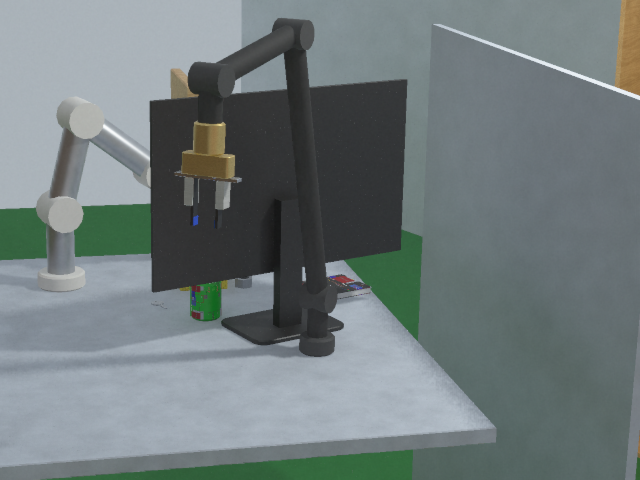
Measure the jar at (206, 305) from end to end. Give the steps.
Real size ≈ 7.8 cm
Opposite edges: (206, 284), (206, 320)
Size in the image = 320 - 284 = 36 px
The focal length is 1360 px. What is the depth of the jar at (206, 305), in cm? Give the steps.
Depth = focal length × real size / size in the image = 1360 × 7.8 / 36 = 294.7 cm
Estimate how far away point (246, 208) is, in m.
2.737
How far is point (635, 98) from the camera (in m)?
2.348
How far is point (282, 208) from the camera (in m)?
2.755
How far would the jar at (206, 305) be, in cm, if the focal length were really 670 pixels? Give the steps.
Depth = focal length × real size / size in the image = 670 × 7.8 / 36 = 145.2 cm
